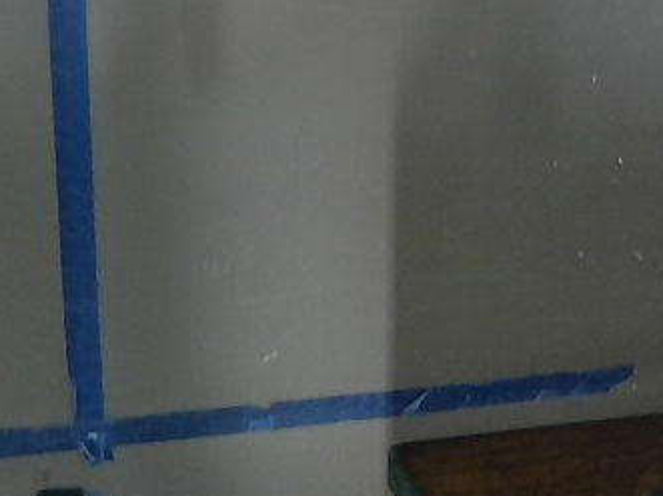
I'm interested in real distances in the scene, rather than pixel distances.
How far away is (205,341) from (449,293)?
0.08m

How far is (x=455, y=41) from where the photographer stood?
0.899 feet

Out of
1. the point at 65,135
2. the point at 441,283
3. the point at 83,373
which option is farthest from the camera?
the point at 441,283

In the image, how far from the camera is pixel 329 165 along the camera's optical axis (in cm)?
27.7

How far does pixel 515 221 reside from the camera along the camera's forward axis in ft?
0.98

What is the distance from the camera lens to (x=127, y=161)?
0.856ft

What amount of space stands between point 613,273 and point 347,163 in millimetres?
103

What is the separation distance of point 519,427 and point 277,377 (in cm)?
9.0

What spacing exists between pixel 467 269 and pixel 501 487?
0.07m

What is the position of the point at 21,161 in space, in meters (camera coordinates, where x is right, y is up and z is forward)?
(-0.086, 0.024, 0.253)

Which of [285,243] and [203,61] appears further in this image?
[285,243]

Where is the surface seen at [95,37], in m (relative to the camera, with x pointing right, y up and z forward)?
(-0.064, 0.057, 0.247)

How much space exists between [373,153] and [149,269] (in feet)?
0.25

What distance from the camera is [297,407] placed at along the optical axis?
303 millimetres

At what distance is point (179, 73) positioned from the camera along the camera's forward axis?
0.26m

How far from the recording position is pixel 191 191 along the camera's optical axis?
26.9 centimetres

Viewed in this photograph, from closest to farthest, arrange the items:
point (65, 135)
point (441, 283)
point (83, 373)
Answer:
point (65, 135)
point (83, 373)
point (441, 283)

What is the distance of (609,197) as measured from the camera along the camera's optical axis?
0.31 meters

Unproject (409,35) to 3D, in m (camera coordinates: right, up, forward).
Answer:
(0.023, 0.063, 0.270)

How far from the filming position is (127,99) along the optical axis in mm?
255

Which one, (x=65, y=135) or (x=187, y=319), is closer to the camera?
(x=65, y=135)

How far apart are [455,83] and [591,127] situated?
0.05 m
